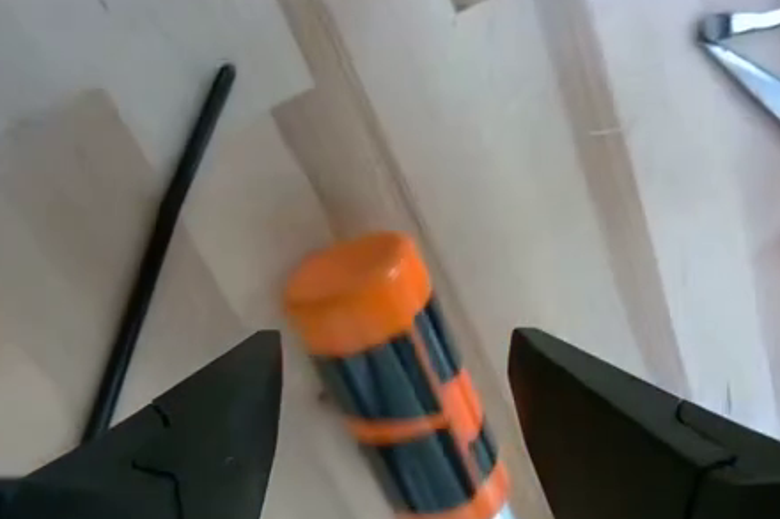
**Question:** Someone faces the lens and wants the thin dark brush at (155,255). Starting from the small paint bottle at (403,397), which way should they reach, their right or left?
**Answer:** Right.

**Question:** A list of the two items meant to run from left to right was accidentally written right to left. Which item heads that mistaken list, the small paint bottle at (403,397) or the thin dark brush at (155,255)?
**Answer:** The small paint bottle.

